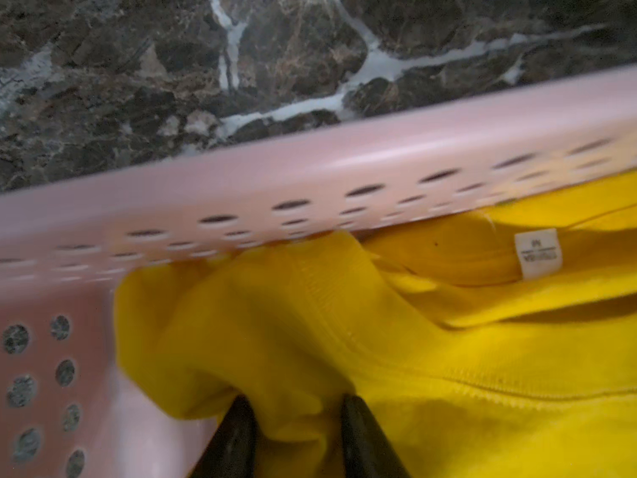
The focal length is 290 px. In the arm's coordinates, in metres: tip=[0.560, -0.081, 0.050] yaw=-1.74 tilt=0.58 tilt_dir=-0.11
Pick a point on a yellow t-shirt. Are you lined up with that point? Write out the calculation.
Yellow t-shirt: at (535, 389)
Where the gripper would land: (299, 409)
Offset right in the picture: about 0.073 m
Offset up in the picture: about 0.008 m
Picture right, in the arm's axes = (cos(yaw), sin(yaw)) = (cos(-1.74), sin(-1.74)) = (-0.168, -0.986)
Picture up, in the arm's axes = (-sin(yaw), cos(yaw)) = (0.986, -0.168)
Move = offset right * picture right + offset up * picture up = 0.073 * (-0.168, -0.986) + 0.008 * (0.986, -0.168) = (-0.004, -0.073) m
New position = tip + move = (0.560, -0.081) + (-0.004, -0.073) = (0.556, -0.154) m
Length of the move = sqrt((-0.004)^2 + (-0.073)^2) = 0.073 m
Lined up (within 0.02 m)? 0.073 >= 0.02, so no
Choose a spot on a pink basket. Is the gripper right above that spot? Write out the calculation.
Pink basket: at (26, 423)
Where the gripper would land: (299, 409)
Offset right in the picture: about -0.081 m
Offset up in the picture: about 0.000 m
Picture right, in the arm's axes = (cos(yaw), sin(yaw)) = (cos(-1.74), sin(-1.74)) = (-0.168, -0.986)
Picture up, in the arm's axes = (-sin(yaw), cos(yaw)) = (0.986, -0.168)
Move = offset right * picture right + offset up * picture up = -0.081 * (-0.168, -0.986) + 0.000 * (0.986, -0.168) = (0.014, 0.080) m
New position = tip + move = (0.560, -0.081) + (0.014, 0.080) = (0.574, -0.001) m
Length of the move = sqrt(0.014^2 + 0.080^2) = 0.081 m
Lined up (within 0.02 m)? 0.081 >= 0.02, so no
